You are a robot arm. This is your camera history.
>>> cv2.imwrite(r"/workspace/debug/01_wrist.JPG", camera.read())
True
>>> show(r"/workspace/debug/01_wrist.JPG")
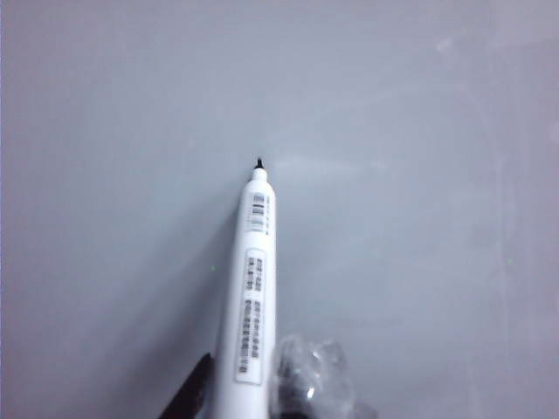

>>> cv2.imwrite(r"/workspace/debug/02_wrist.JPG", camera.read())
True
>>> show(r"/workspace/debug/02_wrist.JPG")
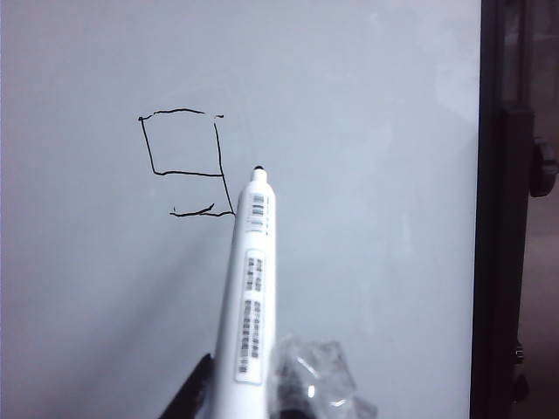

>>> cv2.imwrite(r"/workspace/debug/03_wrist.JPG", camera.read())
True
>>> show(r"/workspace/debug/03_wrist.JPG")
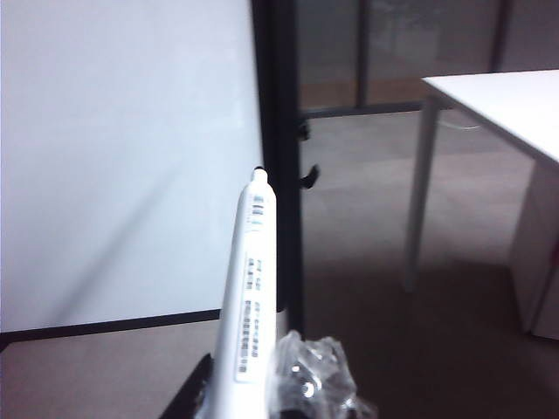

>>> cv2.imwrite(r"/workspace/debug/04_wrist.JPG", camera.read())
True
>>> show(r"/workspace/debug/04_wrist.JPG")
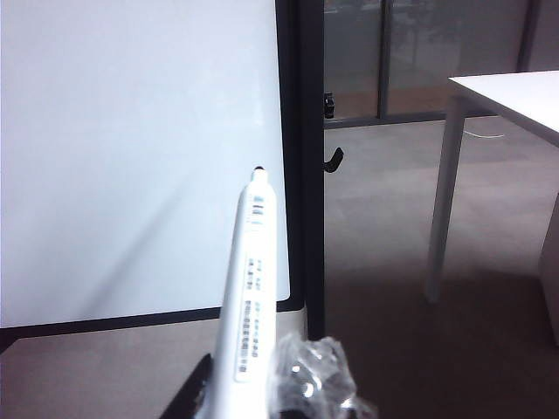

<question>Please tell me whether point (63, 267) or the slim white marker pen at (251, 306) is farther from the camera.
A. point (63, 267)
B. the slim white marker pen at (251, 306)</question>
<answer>A</answer>
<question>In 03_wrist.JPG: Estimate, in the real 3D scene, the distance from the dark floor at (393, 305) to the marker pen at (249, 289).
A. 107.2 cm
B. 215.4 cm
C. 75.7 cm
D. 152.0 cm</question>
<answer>D</answer>
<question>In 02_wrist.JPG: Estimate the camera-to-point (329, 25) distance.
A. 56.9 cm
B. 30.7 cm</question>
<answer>B</answer>
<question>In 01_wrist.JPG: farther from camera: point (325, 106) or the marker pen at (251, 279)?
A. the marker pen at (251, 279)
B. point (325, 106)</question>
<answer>B</answer>
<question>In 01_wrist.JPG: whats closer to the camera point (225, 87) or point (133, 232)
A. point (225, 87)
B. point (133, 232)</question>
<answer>A</answer>
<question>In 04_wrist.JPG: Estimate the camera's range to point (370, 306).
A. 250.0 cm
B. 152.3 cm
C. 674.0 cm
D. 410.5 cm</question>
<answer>B</answer>
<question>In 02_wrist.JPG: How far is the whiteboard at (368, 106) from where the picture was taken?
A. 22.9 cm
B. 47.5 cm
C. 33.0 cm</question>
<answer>C</answer>
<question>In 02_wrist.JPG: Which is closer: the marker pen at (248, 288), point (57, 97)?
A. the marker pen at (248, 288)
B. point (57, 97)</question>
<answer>A</answer>
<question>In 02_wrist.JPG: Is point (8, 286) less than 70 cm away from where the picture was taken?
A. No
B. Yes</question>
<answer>B</answer>
